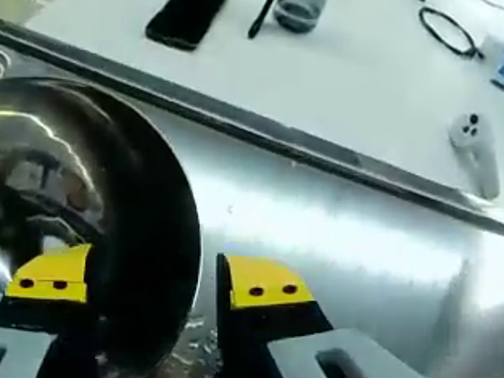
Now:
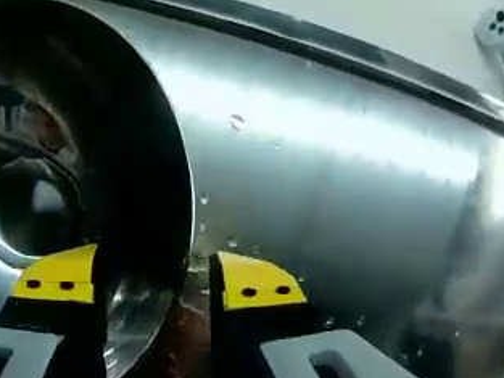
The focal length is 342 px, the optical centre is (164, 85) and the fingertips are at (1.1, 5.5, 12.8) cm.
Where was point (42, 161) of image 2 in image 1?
[62, 220]
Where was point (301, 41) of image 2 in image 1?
[289, 144]
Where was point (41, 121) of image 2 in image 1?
[73, 185]
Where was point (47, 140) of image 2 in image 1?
[75, 201]
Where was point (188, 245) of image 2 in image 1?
[189, 307]
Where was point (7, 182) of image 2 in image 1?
[27, 232]
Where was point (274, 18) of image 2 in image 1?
[265, 123]
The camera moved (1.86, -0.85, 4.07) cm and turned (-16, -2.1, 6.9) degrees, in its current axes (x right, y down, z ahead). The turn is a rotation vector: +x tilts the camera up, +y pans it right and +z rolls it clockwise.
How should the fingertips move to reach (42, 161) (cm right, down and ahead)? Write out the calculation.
Same point in image 1: (62, 220)
Lens distortion: large, but it has little effect on this depth
Corrected for the turn = (62, 220) rotated by (16, 2.1, -6.9) degrees = (92, 127)
Disparity in x = 92 - 42 = 50 px
Pixels from centre = 92 - 164 = -72 px
Depth = (focal length * move right - pixels from centre * move ahead) / disparity = (342 * 1.86 - (-72) * 4.07) / 50 = (636.12 - (-293.04)) / 50 = 929.16 / 50 = 18.6 cm
Right of the camera: about -7.0 cm
Down from the camera: about 4.4 cm
Offset = (right, down, depth) - fingertips = (-7.0, 4.4, 18.6) - (1.1, 5.5, 12.8) = (-8.1, -1.1, 5.8) cm
Between the fingers? no
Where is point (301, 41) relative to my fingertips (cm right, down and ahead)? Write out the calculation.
Same point in image 1: (289, 144)
Lens distortion: small
Corrected for the turn = (289, 144) rotated by (16, 2.1, -6.9) degrees = (304, 32)
Disparity in y = 32 - 41 = -9 px, too small to triangulate
Depth: about 23.5 cm
Right of the camera: about 10.1 cm
Down from the camera: about -3.3 cm
Offset = (right, down, depth) - fingertips = (10.1, -3.3, 23.5) - (1.1, 5.5, 12.8) = (9.0, -8.8, 10.7) cm
Between the fingers? no
